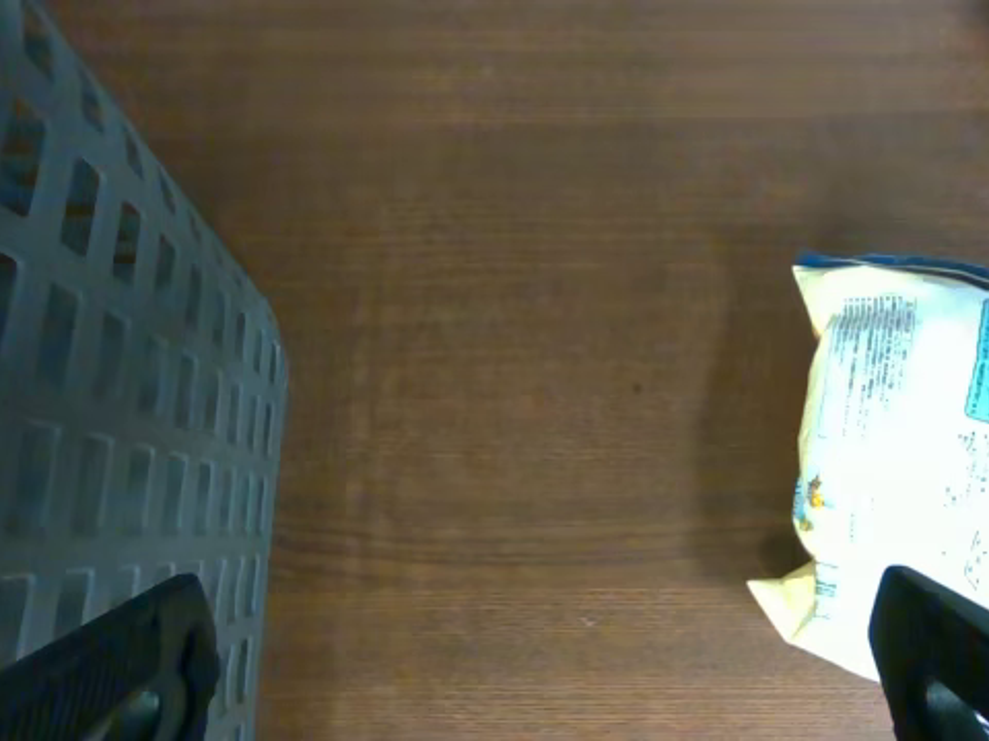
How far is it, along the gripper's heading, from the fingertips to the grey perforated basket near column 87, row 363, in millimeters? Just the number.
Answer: 95
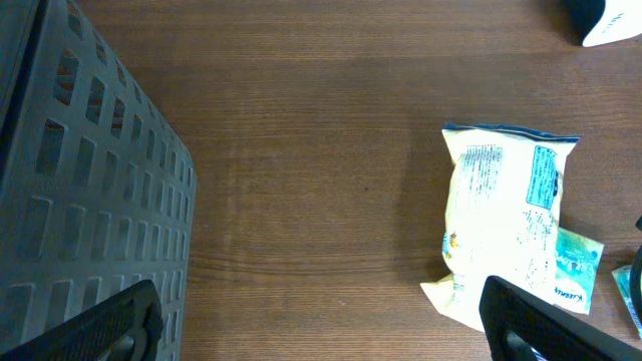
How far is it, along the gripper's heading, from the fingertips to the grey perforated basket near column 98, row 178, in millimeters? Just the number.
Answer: 94
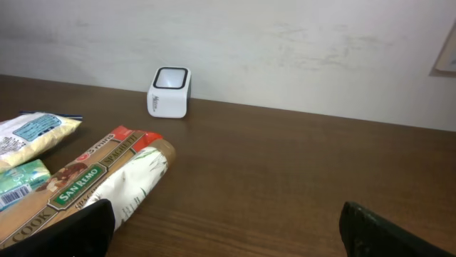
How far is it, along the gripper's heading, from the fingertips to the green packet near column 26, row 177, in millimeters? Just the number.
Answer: 168
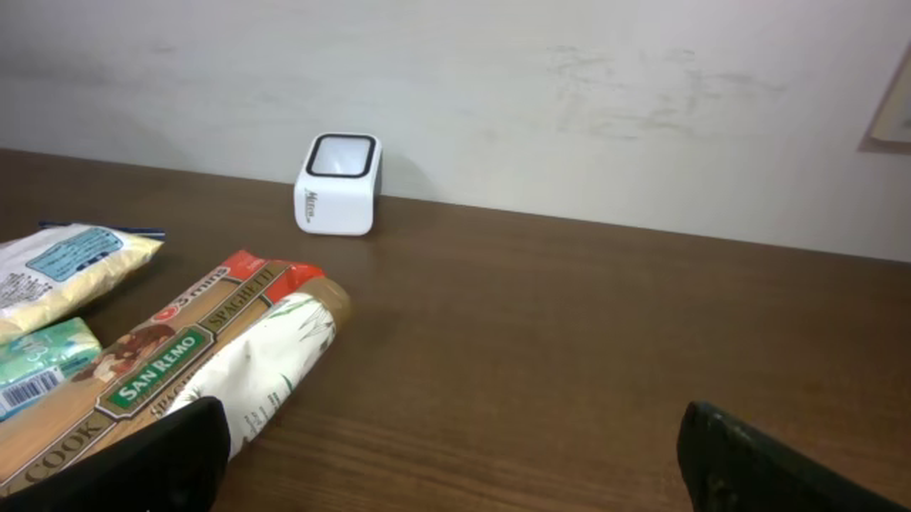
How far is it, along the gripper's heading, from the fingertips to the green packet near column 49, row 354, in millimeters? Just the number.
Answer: 165
